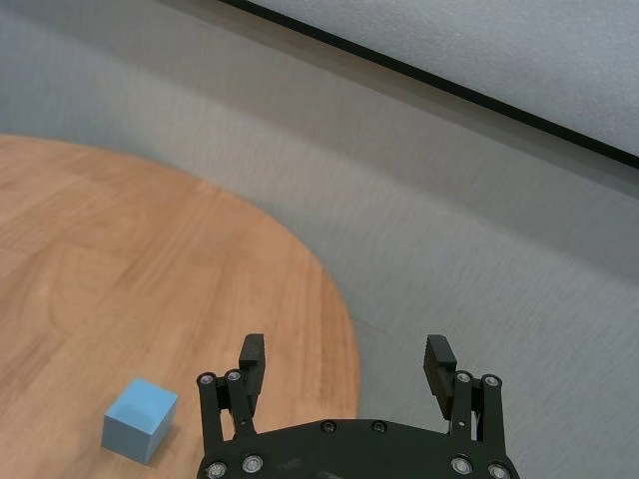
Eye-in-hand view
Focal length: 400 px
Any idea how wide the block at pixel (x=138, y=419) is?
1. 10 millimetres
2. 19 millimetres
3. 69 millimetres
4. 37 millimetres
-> 4
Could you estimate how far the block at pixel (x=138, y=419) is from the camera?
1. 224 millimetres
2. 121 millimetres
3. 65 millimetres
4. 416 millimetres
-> 1
